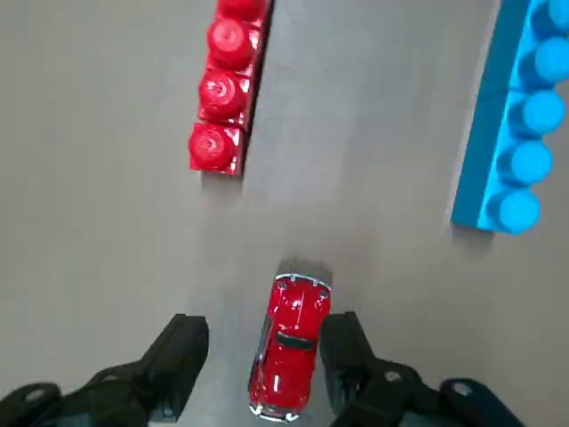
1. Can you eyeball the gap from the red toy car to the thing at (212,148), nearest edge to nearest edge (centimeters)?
7.8
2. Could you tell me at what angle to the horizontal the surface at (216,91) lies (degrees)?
4
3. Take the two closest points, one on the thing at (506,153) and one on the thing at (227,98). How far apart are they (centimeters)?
16.2
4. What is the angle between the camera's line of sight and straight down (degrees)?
5
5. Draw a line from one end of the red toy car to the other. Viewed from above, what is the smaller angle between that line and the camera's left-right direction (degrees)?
75
